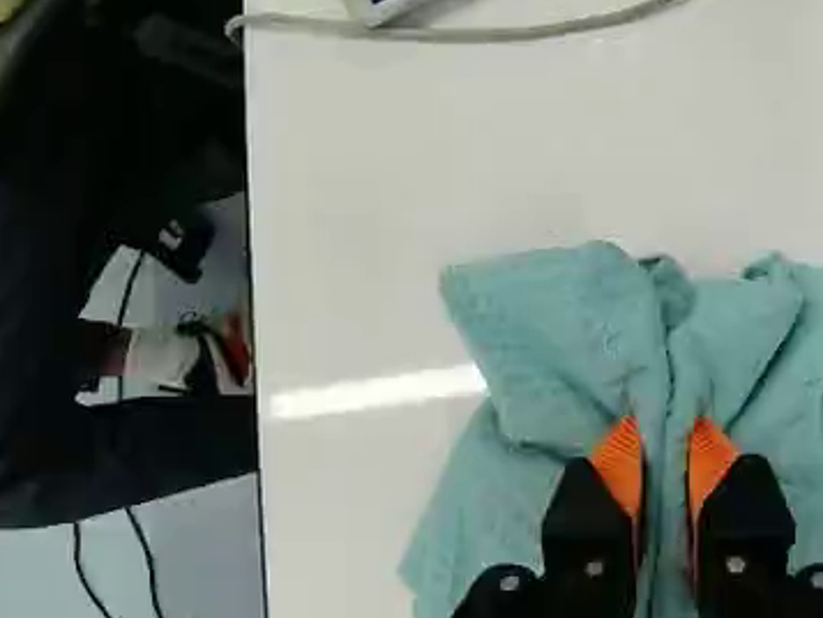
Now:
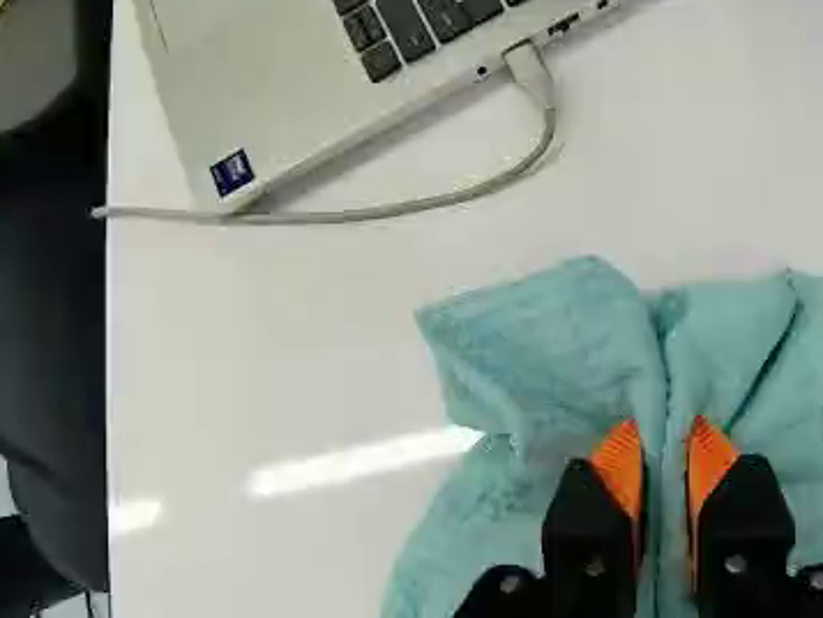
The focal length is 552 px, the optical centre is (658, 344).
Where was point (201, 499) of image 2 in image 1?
[354, 295]
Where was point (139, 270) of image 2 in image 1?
[283, 79]
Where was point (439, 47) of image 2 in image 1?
out of view
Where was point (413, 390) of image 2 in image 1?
[566, 203]
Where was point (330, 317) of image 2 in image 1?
[481, 130]
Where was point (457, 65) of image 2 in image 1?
out of view
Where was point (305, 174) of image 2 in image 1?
out of view
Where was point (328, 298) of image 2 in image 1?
[479, 112]
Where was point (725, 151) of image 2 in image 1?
out of view
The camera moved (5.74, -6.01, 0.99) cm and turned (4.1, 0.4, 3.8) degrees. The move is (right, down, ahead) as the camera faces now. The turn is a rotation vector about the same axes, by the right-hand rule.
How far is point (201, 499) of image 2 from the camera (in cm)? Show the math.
Match in image 1: (354, 295)
Lens distortion: small
With the camera's turn undone = (354, 295) rotated by (-4.1, -0.4, -3.8) degrees = (348, 355)
Shift in x = 348 - 201 = 147 px
Pixels from centre = 348 - 658 = -310 px
Depth = (focal length * move right - pixels from centre * move ahead) / shift = (552 * 5.74 - (-310) * 0.99) / 147 = (3168.48 - (-306.9)) / 147 = 3475.38 / 147 = 23.6 cm
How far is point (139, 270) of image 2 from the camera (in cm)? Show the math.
Match in image 1: (283, 79)
Lens distortion: too large to triangulate
Estimated depth ≈ 25.4 cm
